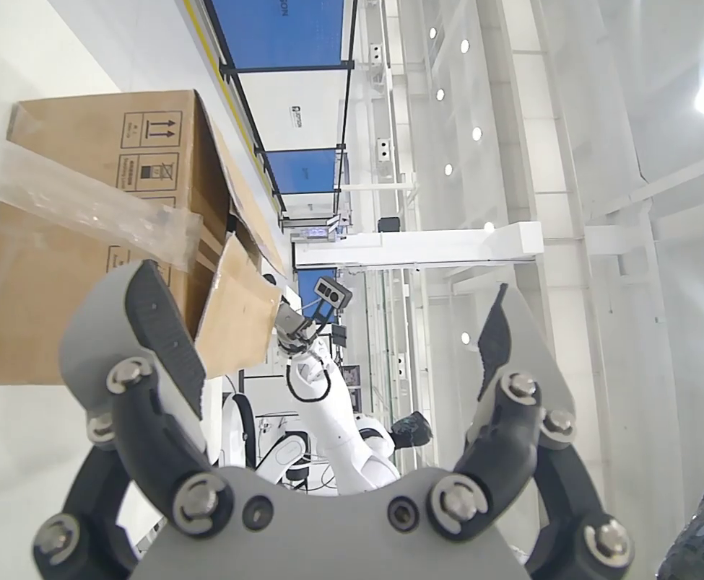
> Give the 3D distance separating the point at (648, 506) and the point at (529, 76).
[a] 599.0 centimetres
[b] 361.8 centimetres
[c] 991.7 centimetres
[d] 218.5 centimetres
[a]
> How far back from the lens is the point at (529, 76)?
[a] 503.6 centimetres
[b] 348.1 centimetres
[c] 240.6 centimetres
[a]
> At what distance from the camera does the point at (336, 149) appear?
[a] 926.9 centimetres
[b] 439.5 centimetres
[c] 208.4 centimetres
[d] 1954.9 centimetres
[b]
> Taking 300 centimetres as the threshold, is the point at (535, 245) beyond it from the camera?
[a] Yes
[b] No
[a]
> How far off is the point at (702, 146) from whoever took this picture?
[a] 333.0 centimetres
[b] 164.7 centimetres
[a]
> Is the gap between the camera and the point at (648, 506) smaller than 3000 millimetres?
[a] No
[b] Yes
[a]
